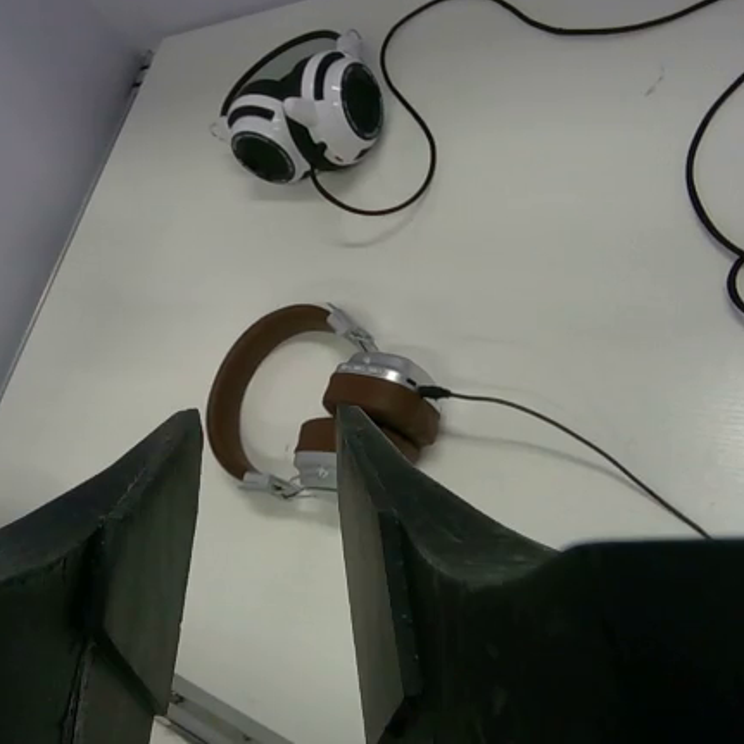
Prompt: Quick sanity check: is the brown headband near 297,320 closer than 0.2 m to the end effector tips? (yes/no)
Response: no

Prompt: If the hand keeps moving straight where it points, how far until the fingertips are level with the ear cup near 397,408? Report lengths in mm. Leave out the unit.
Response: 162

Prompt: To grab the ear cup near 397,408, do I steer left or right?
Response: right

